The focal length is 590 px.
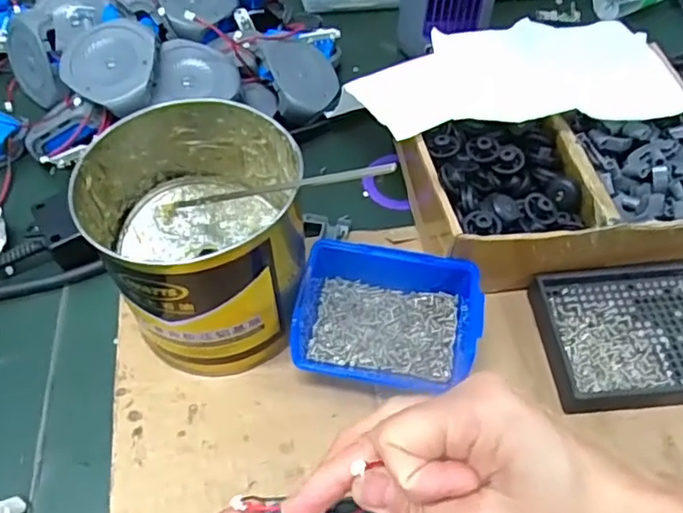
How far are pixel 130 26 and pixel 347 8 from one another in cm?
24.0

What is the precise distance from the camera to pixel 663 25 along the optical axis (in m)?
0.619

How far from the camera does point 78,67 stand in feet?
1.477

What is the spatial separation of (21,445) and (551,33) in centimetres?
47.8

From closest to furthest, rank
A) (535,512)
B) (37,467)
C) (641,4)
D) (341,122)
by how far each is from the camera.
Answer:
(535,512)
(37,467)
(341,122)
(641,4)

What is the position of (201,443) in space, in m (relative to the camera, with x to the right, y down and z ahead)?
(-0.084, 0.112, 0.352)

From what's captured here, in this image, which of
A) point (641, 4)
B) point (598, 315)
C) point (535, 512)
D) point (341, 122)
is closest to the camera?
point (535, 512)

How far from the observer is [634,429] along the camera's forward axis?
36.3cm

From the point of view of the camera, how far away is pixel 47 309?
16.07 inches

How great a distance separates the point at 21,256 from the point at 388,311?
0.267 metres

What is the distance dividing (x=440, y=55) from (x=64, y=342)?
34.8 centimetres

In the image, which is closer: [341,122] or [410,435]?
[410,435]

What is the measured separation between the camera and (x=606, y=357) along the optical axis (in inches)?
14.63

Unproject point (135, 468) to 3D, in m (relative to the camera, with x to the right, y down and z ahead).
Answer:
(-0.120, 0.123, 0.342)

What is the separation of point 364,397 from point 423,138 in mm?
180

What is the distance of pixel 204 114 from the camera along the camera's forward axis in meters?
0.357

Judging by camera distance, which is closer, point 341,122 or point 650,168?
point 650,168

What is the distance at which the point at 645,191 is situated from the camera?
0.397m

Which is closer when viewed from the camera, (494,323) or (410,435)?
(410,435)

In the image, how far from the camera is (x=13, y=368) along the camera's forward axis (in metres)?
0.381

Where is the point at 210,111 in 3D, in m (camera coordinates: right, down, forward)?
(-0.079, -0.087, 0.355)

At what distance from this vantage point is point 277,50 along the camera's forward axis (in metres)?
0.487

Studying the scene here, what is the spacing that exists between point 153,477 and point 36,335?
0.135 metres
